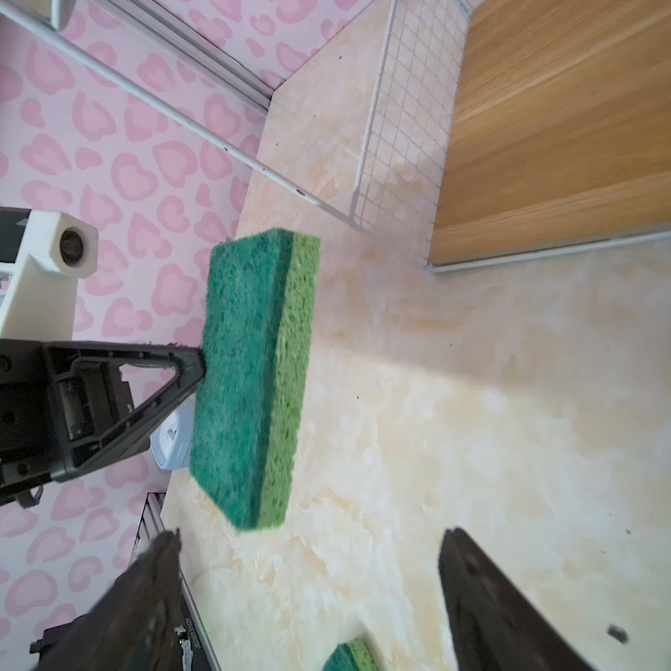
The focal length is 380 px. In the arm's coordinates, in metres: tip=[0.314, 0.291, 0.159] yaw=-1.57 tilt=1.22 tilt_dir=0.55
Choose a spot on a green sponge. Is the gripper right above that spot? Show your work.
Green sponge: at (264, 269)
Going straight down, the gripper lands at: (569, 543)
Error right in the picture ≈ -0.030 m
Error up in the picture ≈ 0.099 m
Picture right, in the arm's axes = (cos(yaw), sin(yaw)) = (cos(-1.57), sin(-1.57)) = (0.001, -1.000)
Picture up, in the arm's axes = (-sin(yaw), cos(yaw)) = (1.000, 0.001)
Move = error right × picture right + error up × picture up = -0.030 × (0.001, -1.000) + 0.099 × (1.000, 0.001) = (0.099, 0.030) m
Target = tip + move = (0.314, 0.291) + (0.099, 0.030) = (0.413, 0.321) m
Length of the move = √(0.099² + 0.030²) = 0.103 m
Lined up (within 0.02 m)? 0.103 ≥ 0.02, so no
